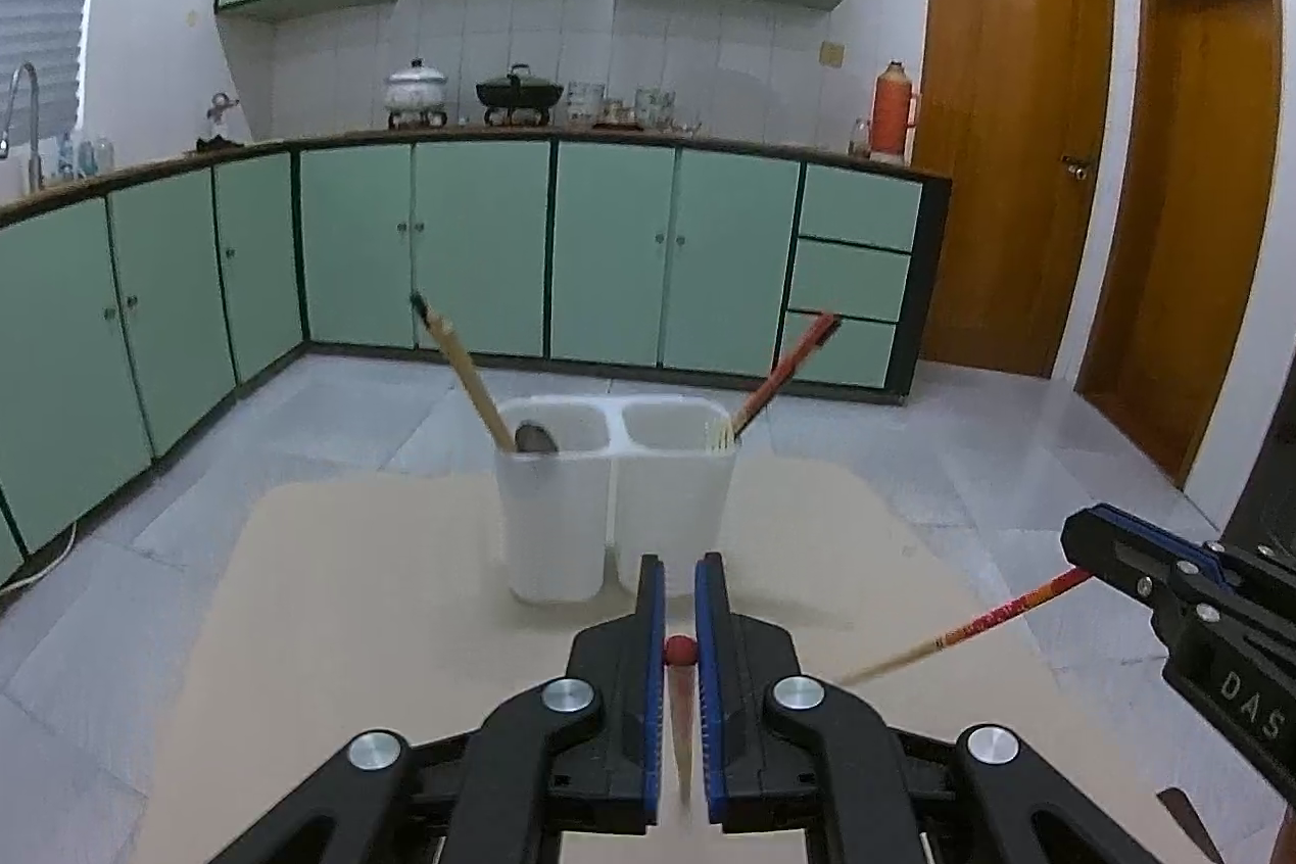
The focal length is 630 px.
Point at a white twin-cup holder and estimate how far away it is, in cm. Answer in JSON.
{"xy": [658, 459], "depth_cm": 36.6}
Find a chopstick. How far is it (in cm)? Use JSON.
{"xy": [493, 418], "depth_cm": 33.3}
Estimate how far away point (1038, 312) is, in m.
2.401
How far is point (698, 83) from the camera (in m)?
2.093
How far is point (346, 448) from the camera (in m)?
1.486
